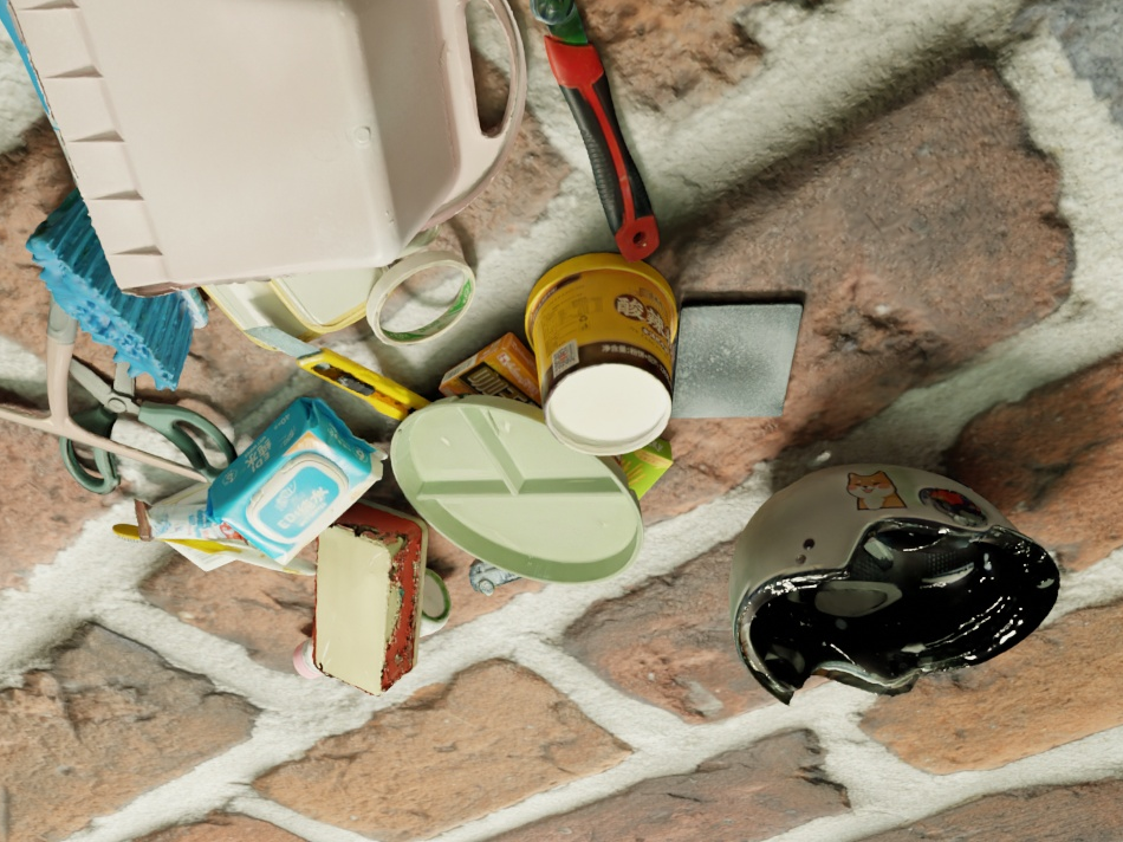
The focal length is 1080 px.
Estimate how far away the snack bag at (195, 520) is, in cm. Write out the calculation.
Edges: (139, 536), (242, 536)
Actual span ≈ 9.3 cm
Span in the image = 242 − 139 = 103 px
Distance = focal length × actual span / span in the image = 1080 × 9.3 / 103 = 97.5 cm
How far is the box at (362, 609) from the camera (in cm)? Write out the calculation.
Edges: (375, 505), (363, 691)
Actual span ≈ 17.2 cm
Span in the image = √((375 − 363)² + (691 − 505)²) = 186 px
Distance = focal length × actual span / span in the image = 1080 × 17.2 / 186 = 99.9 cm
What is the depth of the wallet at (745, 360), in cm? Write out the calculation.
Edges: (675, 359), (793, 359)
Actual span ≈ 9.6 cm
Span in the image = 793 − 675 = 118 px
Distance = focal length × actual span / span in the image = 1080 × 9.6 / 118 = 87.9 cm
